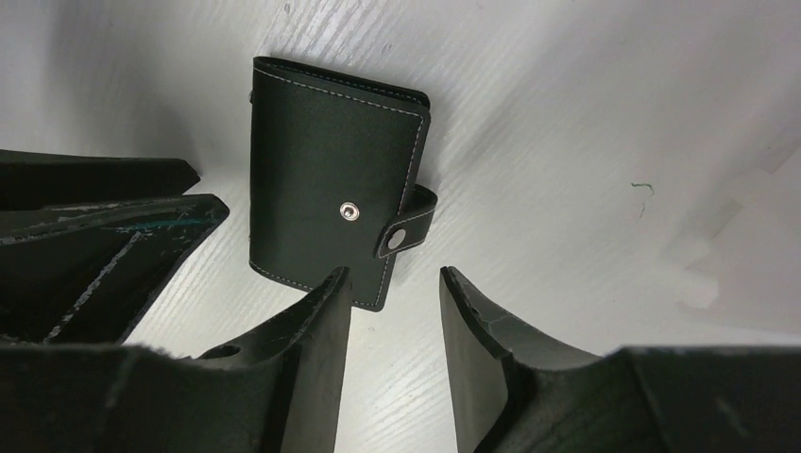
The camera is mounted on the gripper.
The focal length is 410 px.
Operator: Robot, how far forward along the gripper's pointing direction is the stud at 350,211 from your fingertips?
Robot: 4 cm.
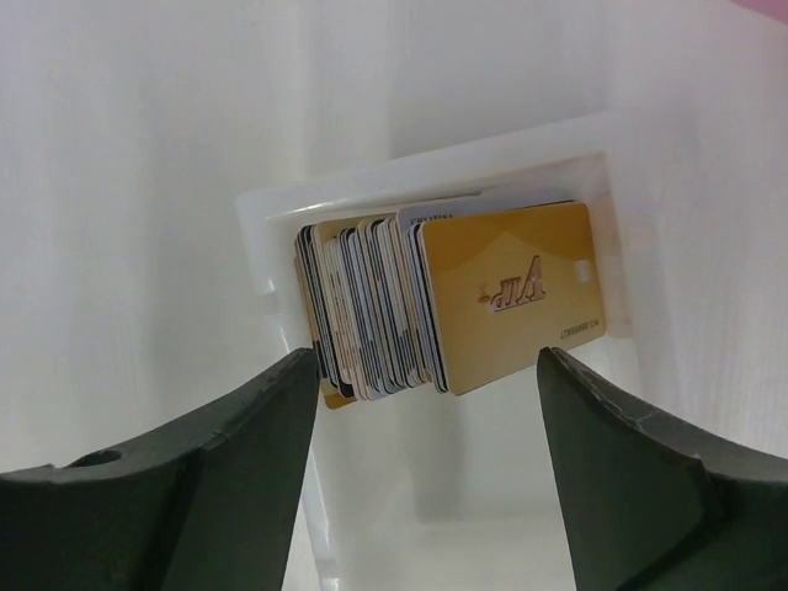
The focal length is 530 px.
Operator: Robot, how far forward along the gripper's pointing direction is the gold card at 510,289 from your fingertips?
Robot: 4 cm.
